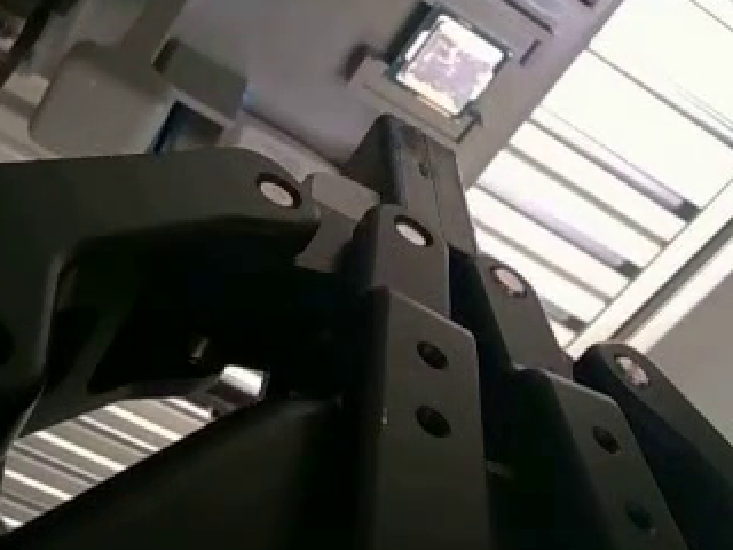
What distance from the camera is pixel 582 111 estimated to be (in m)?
0.381

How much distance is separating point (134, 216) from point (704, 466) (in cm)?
6.9

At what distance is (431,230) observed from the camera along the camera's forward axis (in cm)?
12.5

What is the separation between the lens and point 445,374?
0.301 feet

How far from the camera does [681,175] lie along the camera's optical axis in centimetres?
39.9

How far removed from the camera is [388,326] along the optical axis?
3.72 inches

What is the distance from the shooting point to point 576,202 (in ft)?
1.340

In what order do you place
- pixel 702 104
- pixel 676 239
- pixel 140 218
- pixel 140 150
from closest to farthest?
pixel 140 218 → pixel 140 150 → pixel 702 104 → pixel 676 239

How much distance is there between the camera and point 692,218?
0.413 m

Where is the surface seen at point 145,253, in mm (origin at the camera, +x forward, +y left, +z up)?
(94, 23, 2)

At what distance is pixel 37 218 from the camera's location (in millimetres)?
86

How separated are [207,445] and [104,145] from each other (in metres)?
0.171

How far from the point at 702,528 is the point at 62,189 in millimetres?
77

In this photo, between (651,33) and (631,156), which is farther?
(631,156)

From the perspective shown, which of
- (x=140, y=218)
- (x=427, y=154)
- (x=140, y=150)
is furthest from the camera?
(x=140, y=150)

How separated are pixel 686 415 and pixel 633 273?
33.2 centimetres

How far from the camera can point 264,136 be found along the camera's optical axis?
1.196ft

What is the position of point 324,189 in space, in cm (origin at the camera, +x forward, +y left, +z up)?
(12.8, 0.6, 1.2)

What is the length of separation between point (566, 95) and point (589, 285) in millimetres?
102

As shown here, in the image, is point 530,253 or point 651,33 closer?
point 651,33

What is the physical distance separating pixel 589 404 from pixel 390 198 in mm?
48

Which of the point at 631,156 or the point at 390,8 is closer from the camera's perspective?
the point at 390,8

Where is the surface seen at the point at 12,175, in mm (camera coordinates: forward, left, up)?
(90, 35, 10)
